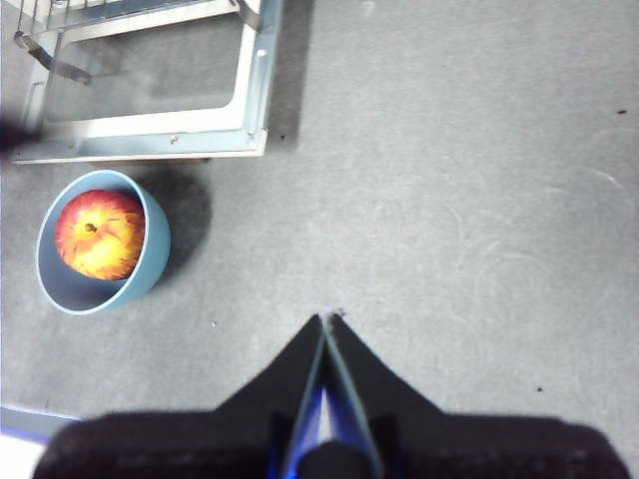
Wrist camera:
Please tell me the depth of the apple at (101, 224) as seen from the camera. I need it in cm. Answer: 36.3
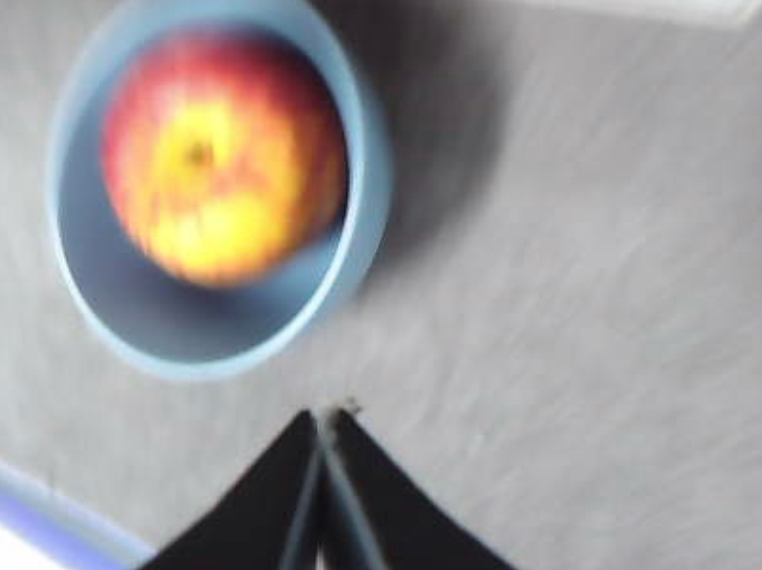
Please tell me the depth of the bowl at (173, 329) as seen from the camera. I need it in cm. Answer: 28.8
